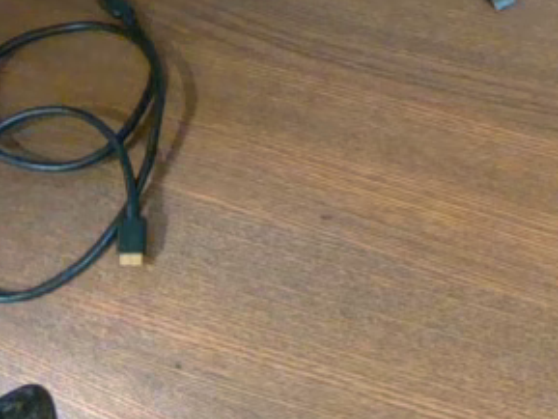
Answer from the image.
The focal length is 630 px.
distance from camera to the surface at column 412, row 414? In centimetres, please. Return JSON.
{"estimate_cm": 30.6}

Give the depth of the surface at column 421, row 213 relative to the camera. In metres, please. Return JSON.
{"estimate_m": 0.343}

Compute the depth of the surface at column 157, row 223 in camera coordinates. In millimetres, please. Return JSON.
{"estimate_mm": 374}

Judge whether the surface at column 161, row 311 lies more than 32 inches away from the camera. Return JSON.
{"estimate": false}

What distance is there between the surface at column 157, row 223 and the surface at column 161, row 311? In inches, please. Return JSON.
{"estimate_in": 2.1}

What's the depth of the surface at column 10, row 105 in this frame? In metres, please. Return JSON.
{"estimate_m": 0.426}

